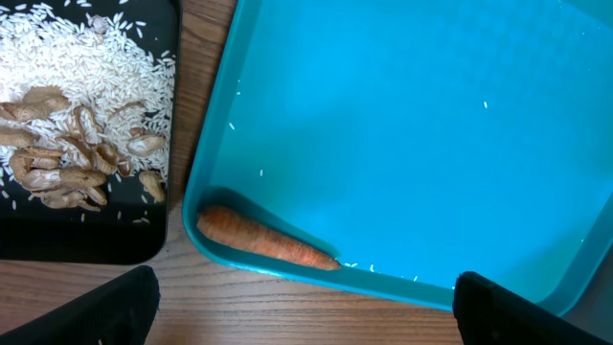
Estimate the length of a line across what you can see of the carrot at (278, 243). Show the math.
Physical size ≈ 12.5 cm
Edges: (198, 217), (340, 264)
Size in the image = sqrt((340 - 198)^2 + (264 - 217)^2) = 150 px
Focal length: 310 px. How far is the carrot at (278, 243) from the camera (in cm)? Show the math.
Depth = focal length * physical size / size in the image = 310 * 12.5 / 150 = 25.8 cm
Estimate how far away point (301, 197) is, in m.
0.26
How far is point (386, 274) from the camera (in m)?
0.30
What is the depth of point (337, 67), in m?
0.23
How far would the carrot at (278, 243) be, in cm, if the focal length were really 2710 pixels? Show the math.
Depth = focal length * physical size / size in the image = 2710 * 12.5 / 150 = 225.8 cm
